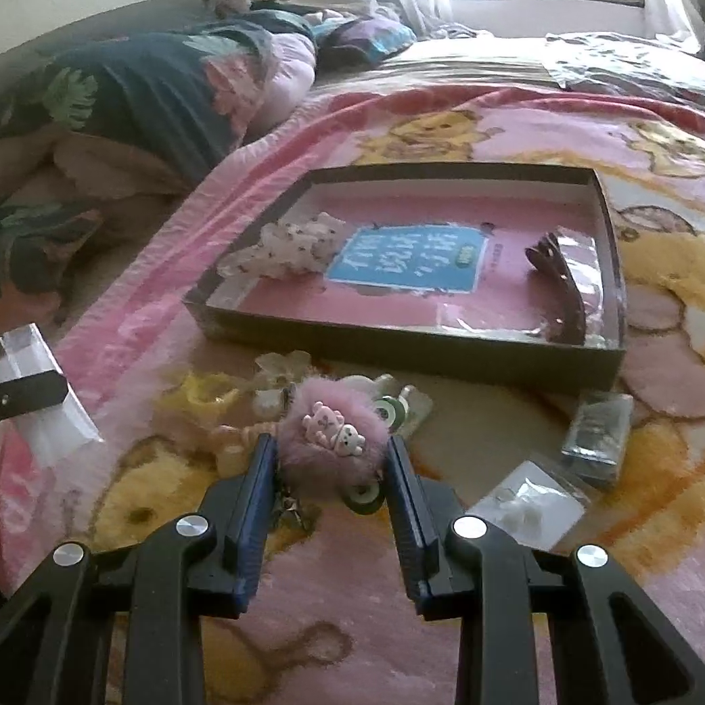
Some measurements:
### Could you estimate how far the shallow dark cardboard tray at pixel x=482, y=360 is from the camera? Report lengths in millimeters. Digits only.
211

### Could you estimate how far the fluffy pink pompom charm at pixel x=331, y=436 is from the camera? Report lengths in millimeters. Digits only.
109

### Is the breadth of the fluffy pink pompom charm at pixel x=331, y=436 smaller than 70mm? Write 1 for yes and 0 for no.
1

